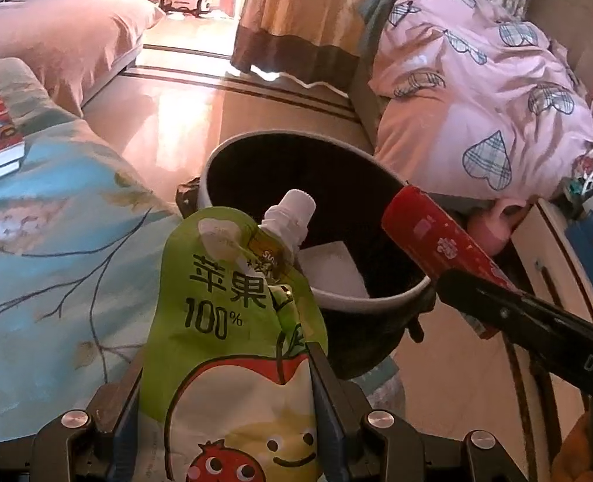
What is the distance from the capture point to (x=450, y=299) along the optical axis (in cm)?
16.0

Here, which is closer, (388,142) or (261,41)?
(388,142)

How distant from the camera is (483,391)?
82.2 cm

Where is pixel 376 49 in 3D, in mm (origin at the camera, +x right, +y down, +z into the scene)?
(384, -831, 1403)

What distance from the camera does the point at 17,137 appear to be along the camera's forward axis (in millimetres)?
224

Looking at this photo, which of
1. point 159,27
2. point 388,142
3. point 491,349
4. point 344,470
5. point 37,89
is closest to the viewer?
point 344,470

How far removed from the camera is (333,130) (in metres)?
1.549

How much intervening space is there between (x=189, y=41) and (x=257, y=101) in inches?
36.82

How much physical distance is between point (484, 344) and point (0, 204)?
1.120m

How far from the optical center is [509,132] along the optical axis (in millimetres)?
977

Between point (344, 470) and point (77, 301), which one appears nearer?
point (344, 470)

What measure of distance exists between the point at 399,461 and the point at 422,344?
881mm

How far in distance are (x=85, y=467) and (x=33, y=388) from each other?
128mm

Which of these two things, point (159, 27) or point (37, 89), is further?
point (159, 27)

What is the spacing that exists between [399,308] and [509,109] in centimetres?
116.4

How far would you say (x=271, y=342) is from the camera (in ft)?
0.346

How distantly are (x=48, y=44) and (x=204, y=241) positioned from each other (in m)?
1.091

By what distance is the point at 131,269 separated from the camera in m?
0.208

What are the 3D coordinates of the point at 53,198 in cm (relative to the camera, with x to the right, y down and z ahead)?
(-18.1, -3.5, 22.7)

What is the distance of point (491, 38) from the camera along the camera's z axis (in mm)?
1178

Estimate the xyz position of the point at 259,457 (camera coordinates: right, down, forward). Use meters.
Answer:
(-0.007, 0.054, 0.079)

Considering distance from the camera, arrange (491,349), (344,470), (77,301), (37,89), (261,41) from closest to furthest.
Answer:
(344,470) < (77,301) < (37,89) < (491,349) < (261,41)

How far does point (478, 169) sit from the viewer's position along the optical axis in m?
1.048
